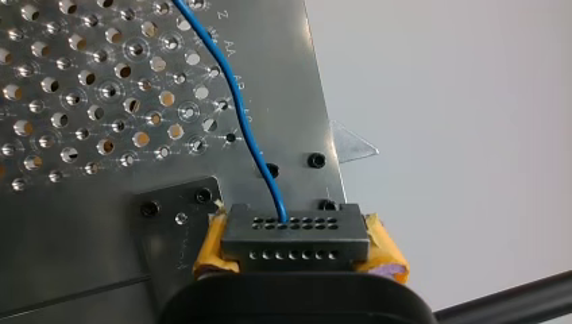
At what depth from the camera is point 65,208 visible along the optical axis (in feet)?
0.765

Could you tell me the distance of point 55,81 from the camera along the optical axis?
0.229 m

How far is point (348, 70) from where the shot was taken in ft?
0.887

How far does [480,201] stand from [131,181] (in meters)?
0.240

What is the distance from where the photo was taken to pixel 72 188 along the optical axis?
23.3 centimetres

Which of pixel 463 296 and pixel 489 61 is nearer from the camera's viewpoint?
pixel 489 61

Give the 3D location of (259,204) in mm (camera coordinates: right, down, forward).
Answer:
(-17, 19, 250)

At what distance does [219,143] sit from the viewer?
0.799 feet

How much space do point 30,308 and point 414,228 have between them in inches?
9.74

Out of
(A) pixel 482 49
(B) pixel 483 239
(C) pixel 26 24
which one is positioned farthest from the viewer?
(B) pixel 483 239

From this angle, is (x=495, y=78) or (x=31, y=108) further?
(x=495, y=78)

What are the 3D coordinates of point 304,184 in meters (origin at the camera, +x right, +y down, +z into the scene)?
(0.010, 0.007, 0.252)

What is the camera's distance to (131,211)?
23.9 centimetres

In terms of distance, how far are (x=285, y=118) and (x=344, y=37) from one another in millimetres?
70

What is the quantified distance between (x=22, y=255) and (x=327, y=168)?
184 millimetres

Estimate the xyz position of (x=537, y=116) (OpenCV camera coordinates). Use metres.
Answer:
(0.177, -0.040, 0.289)

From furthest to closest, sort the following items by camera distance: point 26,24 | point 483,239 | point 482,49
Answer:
point 483,239 > point 482,49 > point 26,24

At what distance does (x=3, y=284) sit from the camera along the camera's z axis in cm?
23.1

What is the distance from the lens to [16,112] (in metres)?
0.226

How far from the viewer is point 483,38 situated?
27.8 cm

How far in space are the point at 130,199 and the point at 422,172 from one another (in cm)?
19.3

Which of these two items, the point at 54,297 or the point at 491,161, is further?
the point at 491,161

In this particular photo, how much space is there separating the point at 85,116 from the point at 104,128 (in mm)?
12
